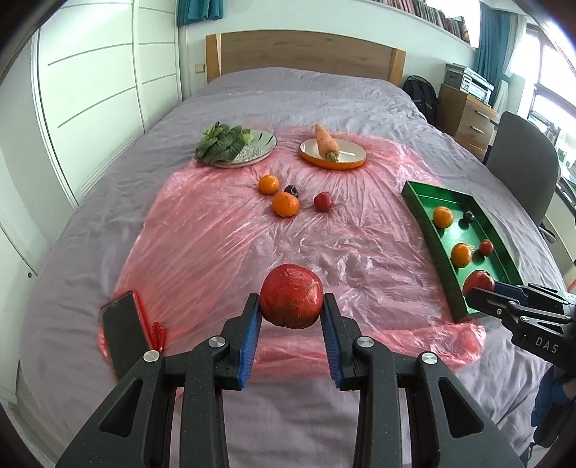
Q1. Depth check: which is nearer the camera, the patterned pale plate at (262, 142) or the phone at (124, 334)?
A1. phone

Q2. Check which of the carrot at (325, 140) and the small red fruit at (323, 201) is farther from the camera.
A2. carrot

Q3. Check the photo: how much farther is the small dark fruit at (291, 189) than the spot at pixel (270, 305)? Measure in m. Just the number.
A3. 0.286

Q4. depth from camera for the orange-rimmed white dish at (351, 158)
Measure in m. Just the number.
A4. 0.501

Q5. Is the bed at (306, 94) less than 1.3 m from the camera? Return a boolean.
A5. True

